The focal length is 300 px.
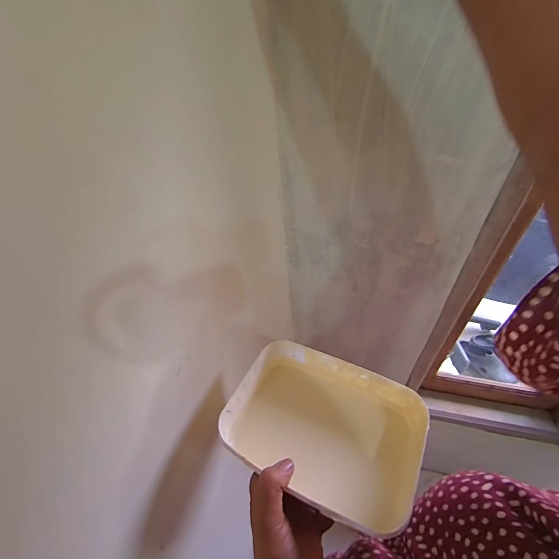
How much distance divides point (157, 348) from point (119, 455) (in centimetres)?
8.8

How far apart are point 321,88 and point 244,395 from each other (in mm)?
361

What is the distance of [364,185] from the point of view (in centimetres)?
40.8

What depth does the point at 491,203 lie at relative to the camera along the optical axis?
1.261 feet

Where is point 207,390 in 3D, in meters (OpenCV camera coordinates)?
(-0.087, 0.133, 0.358)

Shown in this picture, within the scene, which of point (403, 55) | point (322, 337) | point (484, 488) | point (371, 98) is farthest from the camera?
point (322, 337)

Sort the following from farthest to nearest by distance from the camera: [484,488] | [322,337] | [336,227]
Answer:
1. [322,337]
2. [336,227]
3. [484,488]

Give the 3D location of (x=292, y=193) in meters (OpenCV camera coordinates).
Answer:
(0.018, -0.126, 0.439)

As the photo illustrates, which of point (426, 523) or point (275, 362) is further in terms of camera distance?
point (275, 362)

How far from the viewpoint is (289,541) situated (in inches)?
9.71

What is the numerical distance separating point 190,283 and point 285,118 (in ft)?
0.776

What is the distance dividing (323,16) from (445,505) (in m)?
0.477

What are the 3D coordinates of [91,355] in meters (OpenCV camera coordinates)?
(-0.122, 0.049, 0.194)

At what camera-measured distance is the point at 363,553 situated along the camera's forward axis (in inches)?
11.11

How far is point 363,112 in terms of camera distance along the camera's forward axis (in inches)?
13.55

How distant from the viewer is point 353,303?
571 mm

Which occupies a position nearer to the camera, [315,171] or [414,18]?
[414,18]

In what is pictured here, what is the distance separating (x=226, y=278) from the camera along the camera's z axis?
350mm

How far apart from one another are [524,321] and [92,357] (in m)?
0.302

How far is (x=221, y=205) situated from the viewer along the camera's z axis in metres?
0.303

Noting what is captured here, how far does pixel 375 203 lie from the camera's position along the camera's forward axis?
421mm

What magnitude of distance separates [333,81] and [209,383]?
1.231ft

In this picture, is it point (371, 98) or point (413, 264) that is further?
point (413, 264)
